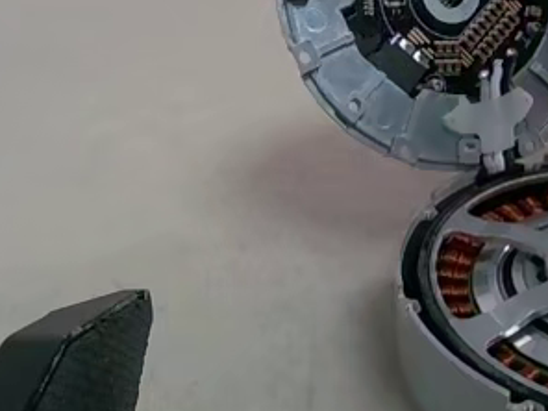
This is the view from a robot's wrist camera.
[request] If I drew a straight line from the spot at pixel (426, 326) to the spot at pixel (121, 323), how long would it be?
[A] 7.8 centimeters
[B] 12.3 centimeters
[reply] A
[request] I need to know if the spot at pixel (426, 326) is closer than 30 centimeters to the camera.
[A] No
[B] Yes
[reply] B
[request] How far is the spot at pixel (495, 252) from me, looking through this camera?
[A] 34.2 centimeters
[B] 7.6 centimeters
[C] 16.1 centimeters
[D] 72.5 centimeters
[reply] C
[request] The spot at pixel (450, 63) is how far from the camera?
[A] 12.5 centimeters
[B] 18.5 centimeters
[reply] B
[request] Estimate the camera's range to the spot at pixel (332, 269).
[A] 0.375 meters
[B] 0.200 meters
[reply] B
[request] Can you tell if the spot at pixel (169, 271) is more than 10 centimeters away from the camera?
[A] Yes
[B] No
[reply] A
